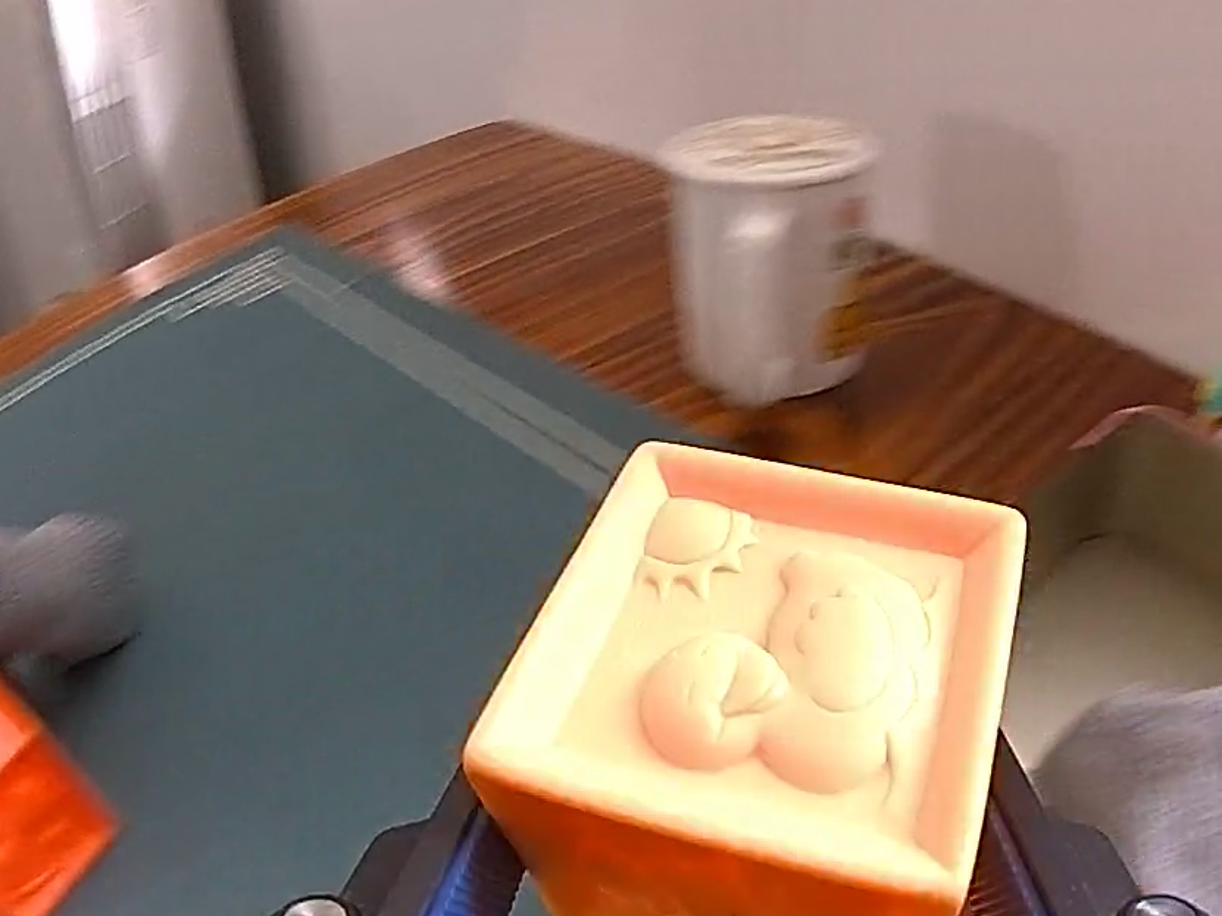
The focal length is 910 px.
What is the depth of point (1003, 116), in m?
0.406
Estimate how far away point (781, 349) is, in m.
0.358
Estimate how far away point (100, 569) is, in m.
0.263
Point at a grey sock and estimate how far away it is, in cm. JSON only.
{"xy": [1205, 784], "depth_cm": 17.3}
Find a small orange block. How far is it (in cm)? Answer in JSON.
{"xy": [36, 824], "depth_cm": 19.3}
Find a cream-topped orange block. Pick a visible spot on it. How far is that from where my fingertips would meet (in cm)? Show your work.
Where the fingertips would meet: at (738, 744), depth ≈ 13.1 cm
Cream-topped orange block: at (730, 750), depth ≈ 8.9 cm
Ahead = object depth − fingertip depth = 8.9 − 13.1 = -4.2 cm
Right of the fingertips ≈ -0.1 cm
Down from the fingertips ≈ -1.0 cm
Straight-line distance = √(ahead² + right² + down²) = √((-4.2)² + (-0.1)² + (-1.0)²) = 4.3 cm
